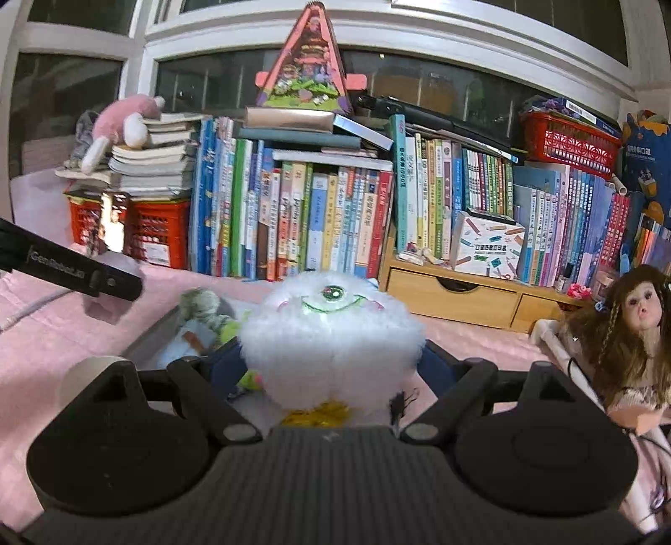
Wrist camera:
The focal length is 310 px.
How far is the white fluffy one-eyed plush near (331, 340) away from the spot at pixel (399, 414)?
roughly 20.6 cm

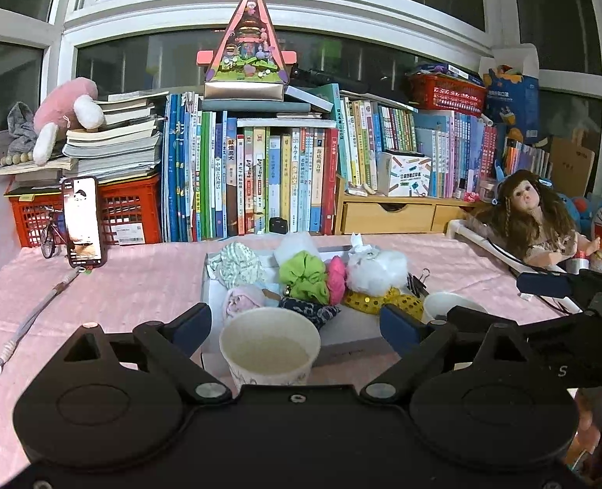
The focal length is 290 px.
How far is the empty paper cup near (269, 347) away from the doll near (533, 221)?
roughly 56.3 cm

